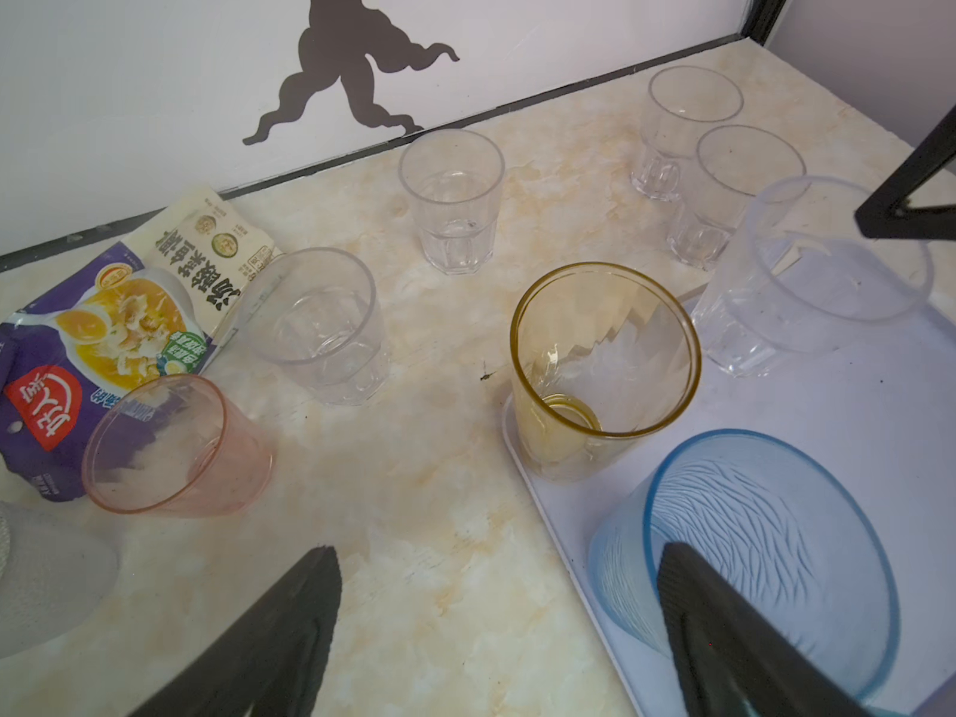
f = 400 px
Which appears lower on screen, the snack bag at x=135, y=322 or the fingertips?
the fingertips
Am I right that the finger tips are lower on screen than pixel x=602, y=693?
no
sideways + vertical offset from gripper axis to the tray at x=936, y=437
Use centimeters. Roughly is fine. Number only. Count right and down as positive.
[33, 11]
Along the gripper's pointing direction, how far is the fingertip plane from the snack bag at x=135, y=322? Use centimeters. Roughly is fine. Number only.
24
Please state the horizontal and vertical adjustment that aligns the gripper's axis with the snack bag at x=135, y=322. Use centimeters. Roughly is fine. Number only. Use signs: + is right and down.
[-29, 5]
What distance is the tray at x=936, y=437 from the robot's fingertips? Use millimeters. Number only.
389
